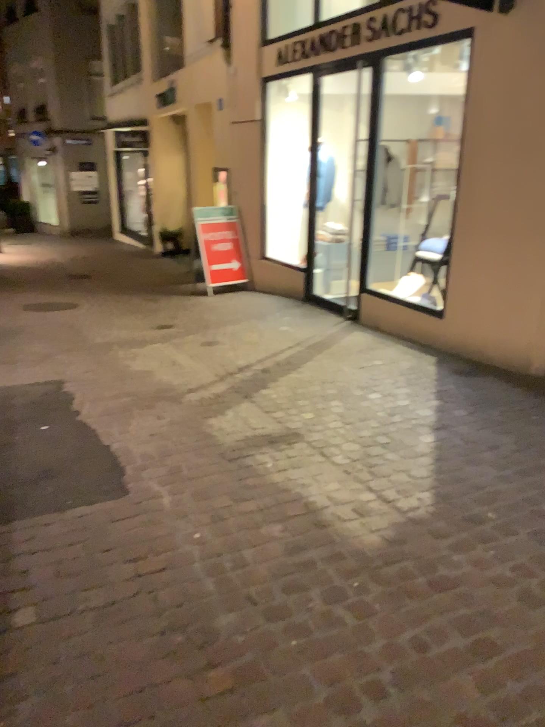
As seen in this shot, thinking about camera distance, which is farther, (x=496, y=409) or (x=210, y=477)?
(x=496, y=409)

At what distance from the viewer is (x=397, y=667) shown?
5.74ft

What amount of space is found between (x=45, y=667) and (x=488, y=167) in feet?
13.6

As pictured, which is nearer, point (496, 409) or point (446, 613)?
point (446, 613)

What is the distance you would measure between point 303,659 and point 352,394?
2.42 metres

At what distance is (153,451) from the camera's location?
323cm

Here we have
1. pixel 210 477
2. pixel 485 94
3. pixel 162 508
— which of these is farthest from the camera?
pixel 485 94

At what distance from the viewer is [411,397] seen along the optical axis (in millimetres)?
3979

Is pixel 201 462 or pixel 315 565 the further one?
pixel 201 462

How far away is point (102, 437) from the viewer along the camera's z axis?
3428 mm

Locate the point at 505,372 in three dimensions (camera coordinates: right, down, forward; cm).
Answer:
(174, 12, 444)

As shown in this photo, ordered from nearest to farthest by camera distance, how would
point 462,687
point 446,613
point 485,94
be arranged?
point 462,687 → point 446,613 → point 485,94

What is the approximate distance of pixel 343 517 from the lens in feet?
8.45

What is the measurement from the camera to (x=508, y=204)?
4281 mm

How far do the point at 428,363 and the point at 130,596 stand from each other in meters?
3.25

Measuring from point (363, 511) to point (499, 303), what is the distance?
8.19 feet

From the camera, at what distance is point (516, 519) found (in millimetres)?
2520

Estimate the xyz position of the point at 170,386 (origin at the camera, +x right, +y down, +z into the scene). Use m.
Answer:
(-0.73, 0.22, 4.29)

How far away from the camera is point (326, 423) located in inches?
142

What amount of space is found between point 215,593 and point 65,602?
509 millimetres

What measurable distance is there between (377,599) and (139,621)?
0.80 metres

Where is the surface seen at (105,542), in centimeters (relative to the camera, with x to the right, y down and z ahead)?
(-67, 75, 238)

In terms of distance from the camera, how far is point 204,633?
1887 millimetres
